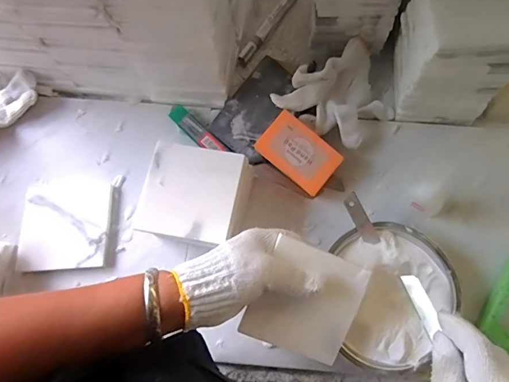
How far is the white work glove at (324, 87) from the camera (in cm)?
53.0
